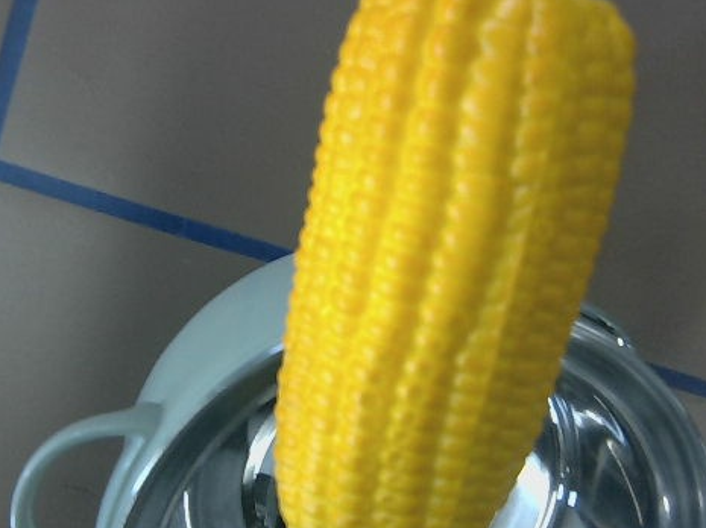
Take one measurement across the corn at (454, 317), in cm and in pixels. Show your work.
Real size ~ 4.6 cm
Edges: (295, 285), (566, 340)
Apparent size = sqrt((566 - 295)**2 + (340 - 285)**2) = 277 px
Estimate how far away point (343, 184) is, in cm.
11.1
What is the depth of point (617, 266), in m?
0.39
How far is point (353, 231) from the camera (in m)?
0.11
